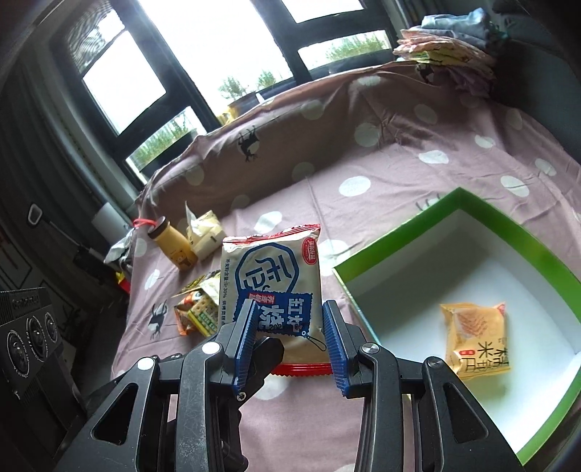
Of the two, the spot at pixel [320, 372] and the spot at pixel [264, 423], the one nearest the camera is the spot at pixel [320, 372].
The spot at pixel [165, 86] is at a depth of 85cm.
Looking at the spot at pixel [460, 171] and the spot at pixel [272, 94], the camera sits closer to the spot at pixel [460, 171].
Measured from the camera, the spot at pixel [226, 95] is 104cm away.
Taking depth into account, the spot at pixel [274, 141] and the spot at pixel [272, 94] are 79cm apart.
From the viewpoint of this photo, the spot at pixel [274, 141] is 56cm away.
